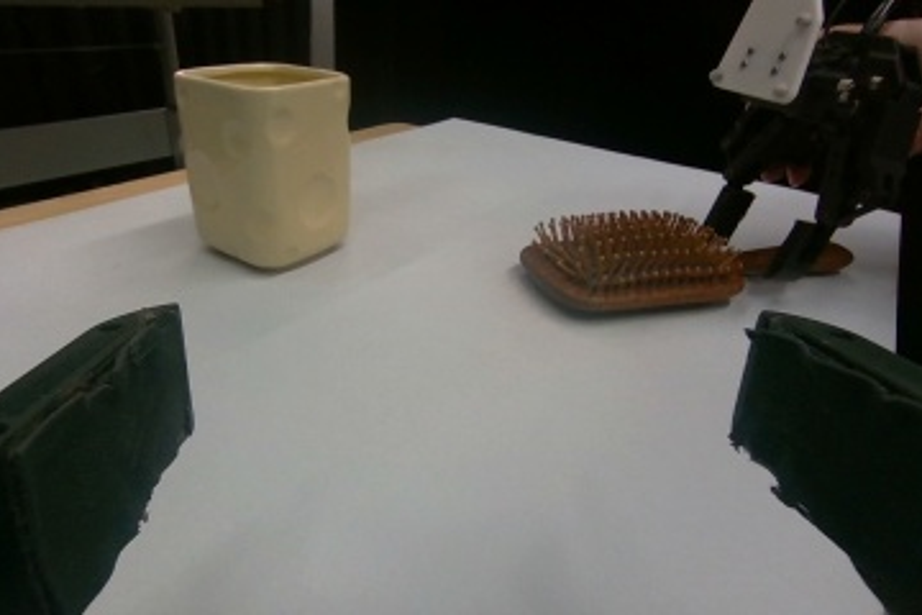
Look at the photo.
the cup est. width: 0.099 m.
the hairbrush depth estimate: 0.321 m.
